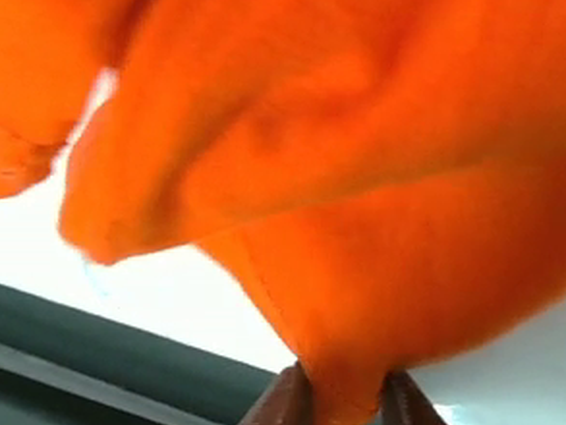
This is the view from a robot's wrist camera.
Input: Is pixel (x=184, y=342) or is pixel (x=537, y=321) the farther one from the camera?
Output: pixel (x=184, y=342)
Input: Say which is more distant from the camera: pixel (x=427, y=91) or pixel (x=64, y=246).
Output: pixel (x=64, y=246)
Input: is pixel (x=0, y=217) nearer to camera compared to pixel (x=242, y=103)
Yes or no?
Output: no
